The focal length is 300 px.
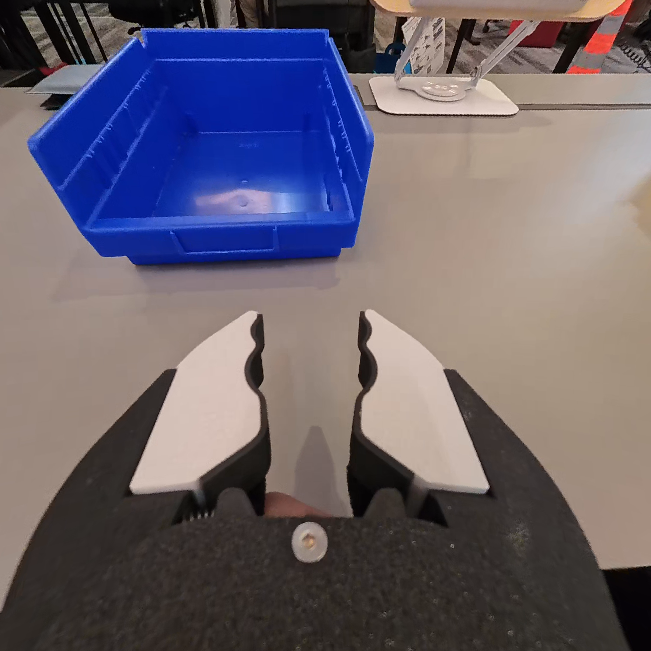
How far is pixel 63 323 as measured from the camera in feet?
0.73

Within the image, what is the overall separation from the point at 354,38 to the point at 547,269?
5.819 ft

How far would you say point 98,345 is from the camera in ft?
0.69

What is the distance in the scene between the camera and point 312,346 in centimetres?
21.9

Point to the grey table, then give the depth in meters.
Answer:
[497,250], 0.293 meters

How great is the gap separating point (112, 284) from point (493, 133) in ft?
1.73

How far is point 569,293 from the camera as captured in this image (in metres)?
0.26

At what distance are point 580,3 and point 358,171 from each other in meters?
0.42

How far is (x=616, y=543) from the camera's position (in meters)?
0.15

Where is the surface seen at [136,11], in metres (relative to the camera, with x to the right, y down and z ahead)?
(-1.206, -1.991, 1.933)

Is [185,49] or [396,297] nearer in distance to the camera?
[396,297]

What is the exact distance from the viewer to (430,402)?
3.18 inches

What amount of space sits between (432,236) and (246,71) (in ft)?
1.00

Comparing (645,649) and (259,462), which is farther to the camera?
(645,649)

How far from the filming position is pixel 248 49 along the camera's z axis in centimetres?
35.5

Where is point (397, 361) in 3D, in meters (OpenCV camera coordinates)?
(0.023, 0.012, 0.096)

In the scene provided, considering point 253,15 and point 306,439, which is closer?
point 306,439

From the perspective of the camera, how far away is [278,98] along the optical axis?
39.4cm

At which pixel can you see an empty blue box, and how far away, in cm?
(205,235), 22.3 cm
